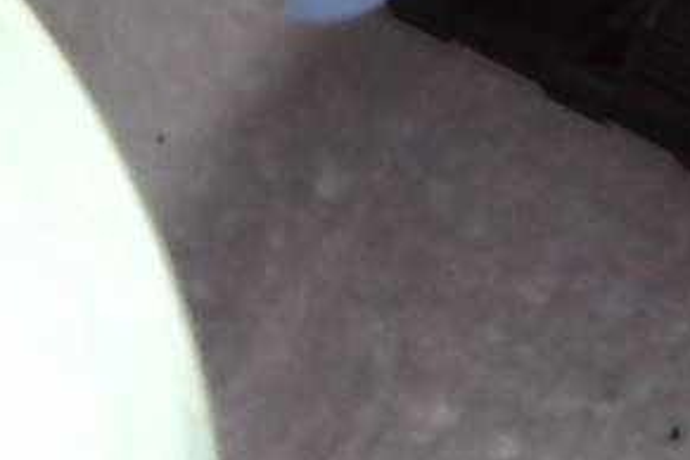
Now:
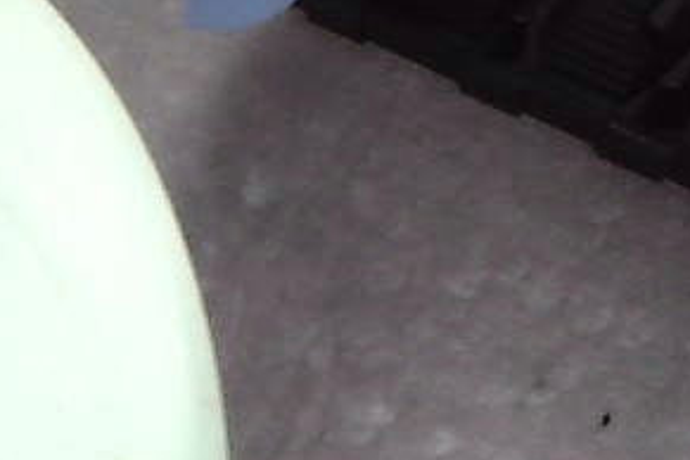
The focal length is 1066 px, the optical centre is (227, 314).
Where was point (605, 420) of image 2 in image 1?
[674, 434]
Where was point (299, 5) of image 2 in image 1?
[392, 0]
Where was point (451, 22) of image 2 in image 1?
[541, 25]
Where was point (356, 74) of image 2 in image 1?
[439, 72]
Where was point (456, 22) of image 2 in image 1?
[546, 25]
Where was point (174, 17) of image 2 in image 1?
[255, 5]
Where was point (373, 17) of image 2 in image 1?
[462, 16]
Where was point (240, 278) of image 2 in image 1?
[308, 270]
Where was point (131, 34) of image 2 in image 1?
[211, 19]
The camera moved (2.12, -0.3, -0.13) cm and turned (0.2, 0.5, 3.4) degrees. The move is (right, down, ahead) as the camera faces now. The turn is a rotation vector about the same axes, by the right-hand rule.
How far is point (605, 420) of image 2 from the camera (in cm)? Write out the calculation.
Match in image 1: (674, 434)
Lens distortion: small
Without the rotation = (674, 434) rotated by (-0.2, -0.5, -3.4) degrees = (670, 411)
Shift in x = 670 − 605 = 65 px
Pixels from centre = 670 − 227 = 443 px
Depth = (focal length × move right − pixels from centre × move ahead) ÷ shift = (1066 × 2.12 − 443 × (-0.13)) ÷ 65 = (2259.92 − (-57.59)) ÷ 65 = 2317.51 ÷ 65 = 35.7 cm
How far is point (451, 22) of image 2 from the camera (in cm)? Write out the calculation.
Match in image 1: (541, 25)
Lens distortion: small
Without the rotation = (541, 25) rotated by (-0.2, -0.5, -3.4) degrees = (513, 12)
Shift in x = 513 − 451 = 62 px
Pixels from centre = 513 − 227 = 286 px
Depth = (focal length × move right − pixels from centre × move ahead) ÷ shift = (1066 × 2.12 − 286 × (-0.13)) ÷ 62 = (2259.92 − (-37.18)) ÷ 62 = 2297.1 ÷ 62 = 37.0 cm
